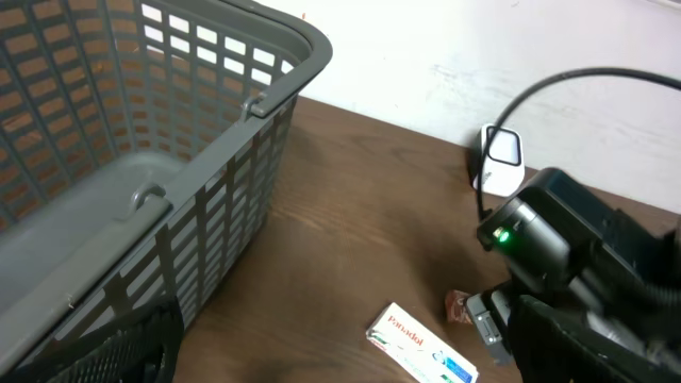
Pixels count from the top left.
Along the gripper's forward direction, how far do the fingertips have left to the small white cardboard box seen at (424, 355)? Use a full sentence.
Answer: Ignoring sideways offset, the small white cardboard box seen at (424, 355) is ahead of the fingertips along the tool axis by 20.0 centimeters.
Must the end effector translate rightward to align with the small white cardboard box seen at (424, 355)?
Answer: yes
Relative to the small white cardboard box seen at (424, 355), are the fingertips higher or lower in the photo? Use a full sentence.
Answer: In the photo, the fingertips appear higher than the small white cardboard box seen at (424, 355).
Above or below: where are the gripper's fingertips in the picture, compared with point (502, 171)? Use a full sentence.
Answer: The gripper's fingertips appear below point (502, 171) in the picture.
